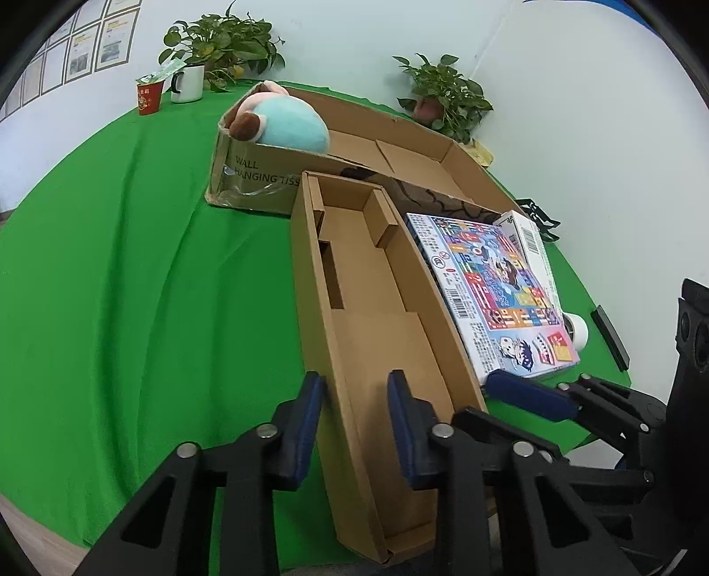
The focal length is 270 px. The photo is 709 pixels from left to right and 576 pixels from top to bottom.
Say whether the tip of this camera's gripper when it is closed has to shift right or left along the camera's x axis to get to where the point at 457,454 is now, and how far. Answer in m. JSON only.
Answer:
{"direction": "right", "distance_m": 0.028}

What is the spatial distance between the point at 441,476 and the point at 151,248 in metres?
0.246

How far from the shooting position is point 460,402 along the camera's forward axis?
5.72 inches

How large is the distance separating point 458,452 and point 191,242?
0.235m

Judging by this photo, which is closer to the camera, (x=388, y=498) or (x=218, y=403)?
(x=388, y=498)

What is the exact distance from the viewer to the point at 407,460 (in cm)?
6.8

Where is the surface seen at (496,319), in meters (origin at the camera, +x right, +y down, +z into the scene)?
(0.107, 0.009, 0.186)

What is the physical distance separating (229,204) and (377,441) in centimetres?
24.1

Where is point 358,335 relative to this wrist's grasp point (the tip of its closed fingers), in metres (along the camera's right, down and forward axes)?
(0.003, -0.018, 0.030)

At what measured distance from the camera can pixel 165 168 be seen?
249mm

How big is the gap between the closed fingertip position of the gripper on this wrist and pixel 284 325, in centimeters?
7.6

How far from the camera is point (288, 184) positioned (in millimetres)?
231

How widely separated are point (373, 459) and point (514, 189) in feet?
3.049

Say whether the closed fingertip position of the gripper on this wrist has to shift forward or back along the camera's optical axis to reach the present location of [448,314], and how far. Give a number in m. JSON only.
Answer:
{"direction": "forward", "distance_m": 0.039}

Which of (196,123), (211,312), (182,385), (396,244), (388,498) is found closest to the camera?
(388,498)

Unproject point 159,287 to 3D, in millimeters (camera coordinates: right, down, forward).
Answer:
(-143, -14, 165)

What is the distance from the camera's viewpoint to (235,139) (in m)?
0.191

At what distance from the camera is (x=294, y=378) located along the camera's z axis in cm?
16.6

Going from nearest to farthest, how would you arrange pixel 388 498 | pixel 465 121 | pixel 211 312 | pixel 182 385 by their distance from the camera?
pixel 388 498
pixel 182 385
pixel 211 312
pixel 465 121

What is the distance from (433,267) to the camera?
197mm

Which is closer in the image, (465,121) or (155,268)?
(155,268)

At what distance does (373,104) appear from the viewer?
933mm

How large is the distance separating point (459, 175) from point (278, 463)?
20.93 inches

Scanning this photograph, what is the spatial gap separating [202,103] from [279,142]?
513 millimetres

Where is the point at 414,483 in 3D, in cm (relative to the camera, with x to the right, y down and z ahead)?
(1.6, 4.7, 6.1)

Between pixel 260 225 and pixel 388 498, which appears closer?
pixel 388 498

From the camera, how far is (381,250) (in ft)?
0.759
